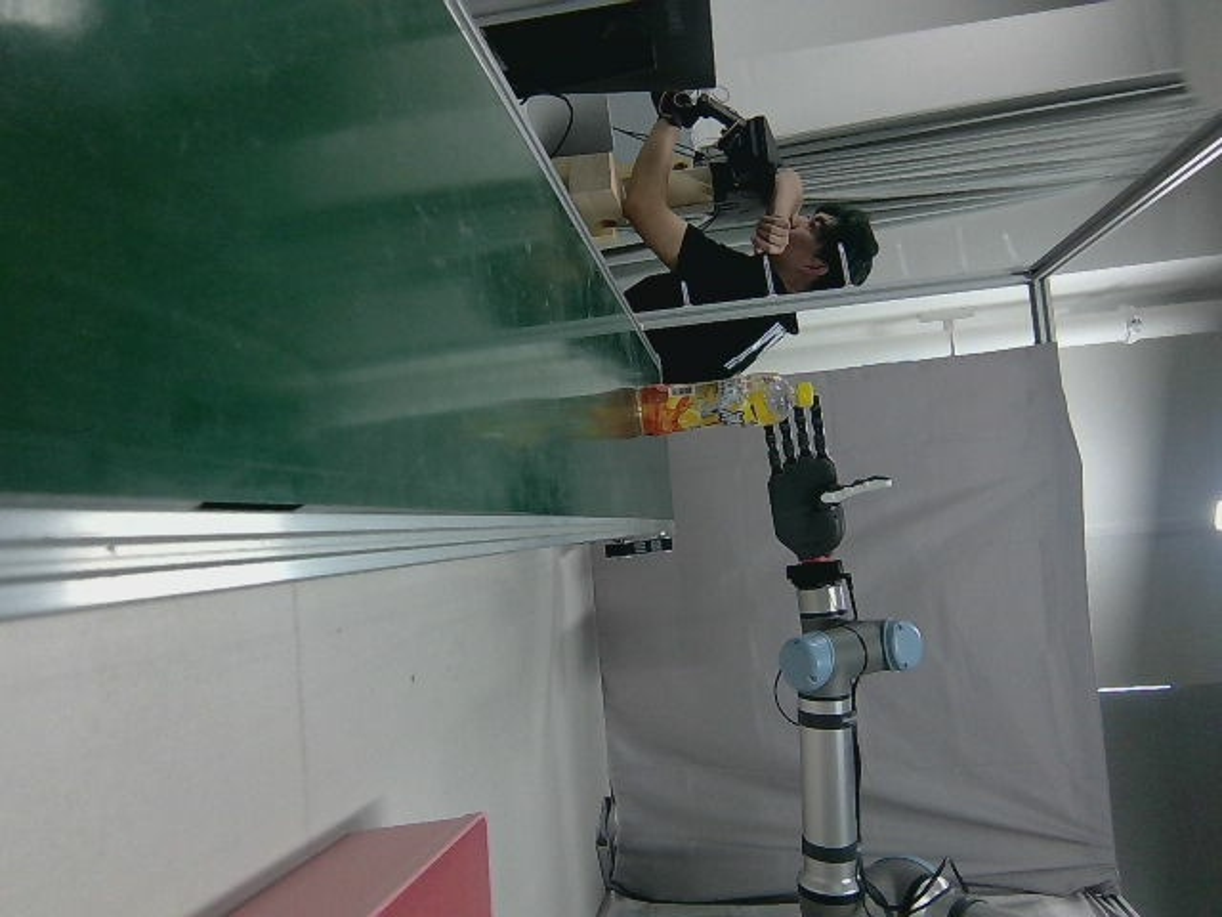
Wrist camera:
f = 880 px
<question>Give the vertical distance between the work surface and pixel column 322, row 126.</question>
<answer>0.0 in</answer>
